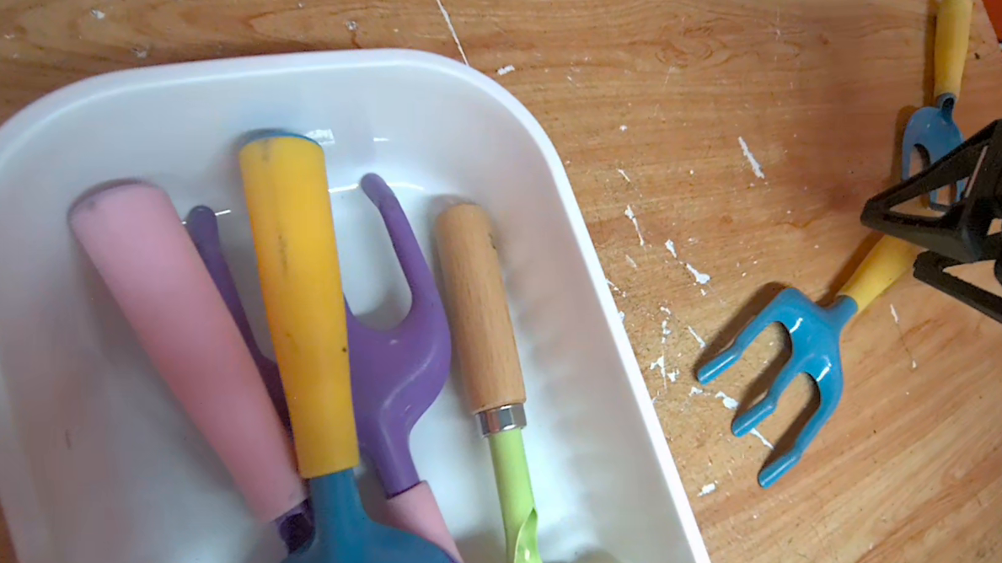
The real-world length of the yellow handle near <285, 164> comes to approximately 99 mm.
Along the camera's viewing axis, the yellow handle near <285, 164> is 177 mm out.
